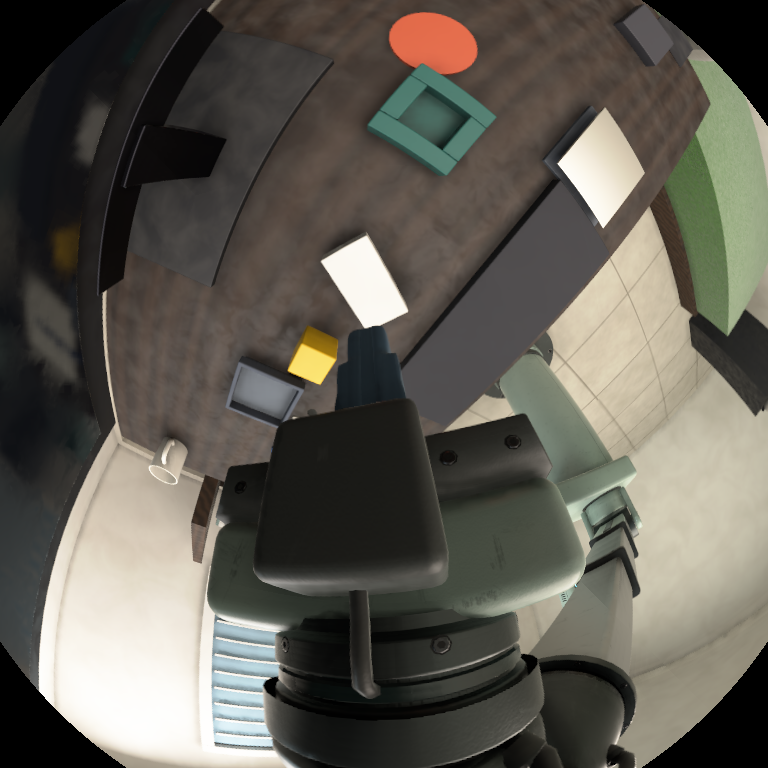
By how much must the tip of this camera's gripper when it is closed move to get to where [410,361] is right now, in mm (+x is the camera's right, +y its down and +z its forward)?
(46, -12, 246)

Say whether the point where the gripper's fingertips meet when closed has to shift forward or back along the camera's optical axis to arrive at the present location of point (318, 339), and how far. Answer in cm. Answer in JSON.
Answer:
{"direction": "forward", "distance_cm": 20.3}

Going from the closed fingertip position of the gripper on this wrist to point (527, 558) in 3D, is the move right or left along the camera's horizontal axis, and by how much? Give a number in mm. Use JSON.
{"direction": "right", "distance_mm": 36}

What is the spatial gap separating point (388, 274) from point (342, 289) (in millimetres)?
57

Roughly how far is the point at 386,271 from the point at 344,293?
56 mm

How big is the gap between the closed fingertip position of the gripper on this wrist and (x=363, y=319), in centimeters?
19.6

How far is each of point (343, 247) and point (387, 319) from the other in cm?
10.6

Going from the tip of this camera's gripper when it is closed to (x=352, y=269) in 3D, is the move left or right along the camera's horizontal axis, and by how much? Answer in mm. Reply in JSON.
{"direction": "left", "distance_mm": 29}

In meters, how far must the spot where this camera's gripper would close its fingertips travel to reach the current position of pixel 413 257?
0.218

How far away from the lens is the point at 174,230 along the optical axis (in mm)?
242

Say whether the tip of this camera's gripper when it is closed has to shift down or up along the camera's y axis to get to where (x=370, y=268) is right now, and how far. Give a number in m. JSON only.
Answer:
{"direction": "up", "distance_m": 0.112}

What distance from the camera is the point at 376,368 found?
0.384 ft

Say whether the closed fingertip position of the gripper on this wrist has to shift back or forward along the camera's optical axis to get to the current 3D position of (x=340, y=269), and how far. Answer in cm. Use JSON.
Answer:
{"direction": "forward", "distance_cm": 14.0}

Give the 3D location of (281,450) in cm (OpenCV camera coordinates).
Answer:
(-2.0, 1.3, 5.2)

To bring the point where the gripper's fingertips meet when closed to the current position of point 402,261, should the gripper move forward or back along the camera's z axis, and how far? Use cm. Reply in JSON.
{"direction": "forward", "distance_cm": 16.6}

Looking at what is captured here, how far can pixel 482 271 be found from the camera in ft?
1.056

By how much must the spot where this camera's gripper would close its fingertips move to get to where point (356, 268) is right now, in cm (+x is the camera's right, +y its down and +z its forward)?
(-2.4, -11.1, 14.1)

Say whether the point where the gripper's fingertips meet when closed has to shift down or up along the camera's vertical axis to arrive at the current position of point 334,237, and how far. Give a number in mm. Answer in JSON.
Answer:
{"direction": "up", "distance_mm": 154}

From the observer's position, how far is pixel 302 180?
0.246m

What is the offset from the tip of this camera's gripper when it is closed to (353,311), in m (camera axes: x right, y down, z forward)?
(-0.034, -0.077, 0.207)
